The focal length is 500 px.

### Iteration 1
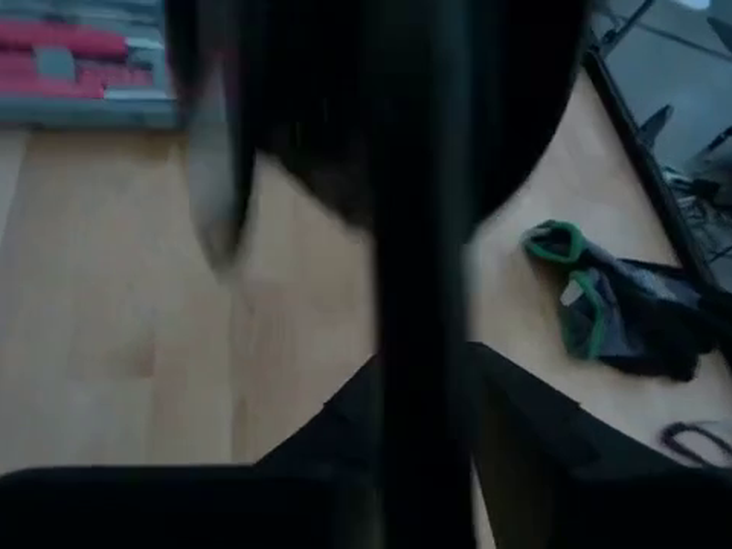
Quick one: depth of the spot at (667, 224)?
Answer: Approx. 561 millimeters

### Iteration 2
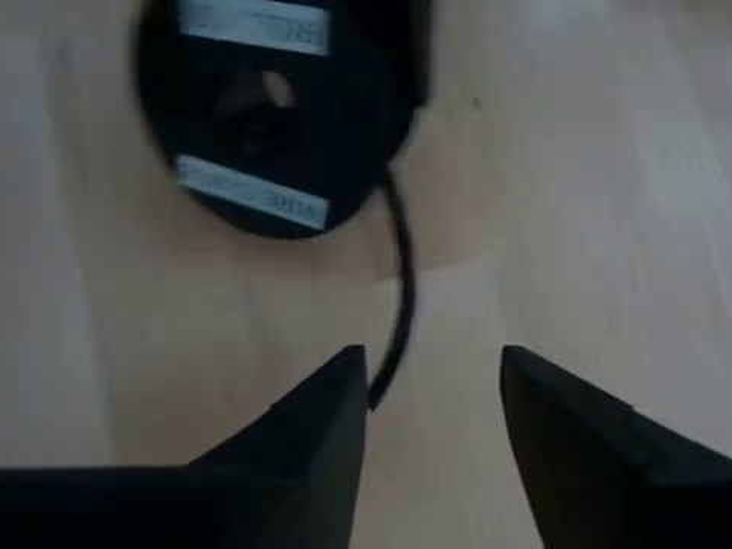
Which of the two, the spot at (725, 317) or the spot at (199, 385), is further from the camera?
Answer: The spot at (725, 317)
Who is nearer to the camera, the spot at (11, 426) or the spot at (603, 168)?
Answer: The spot at (11, 426)
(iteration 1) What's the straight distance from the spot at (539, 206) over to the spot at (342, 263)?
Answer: Approx. 237 millimeters
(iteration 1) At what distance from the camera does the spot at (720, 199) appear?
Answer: Approx. 2356 millimeters
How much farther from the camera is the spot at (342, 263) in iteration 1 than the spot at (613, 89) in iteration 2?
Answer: 161 millimeters
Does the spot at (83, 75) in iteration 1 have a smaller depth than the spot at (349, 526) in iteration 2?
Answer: No
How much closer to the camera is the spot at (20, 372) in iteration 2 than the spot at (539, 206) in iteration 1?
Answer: 357 millimeters
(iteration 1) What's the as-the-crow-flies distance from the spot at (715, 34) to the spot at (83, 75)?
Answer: Approx. 4653 millimeters
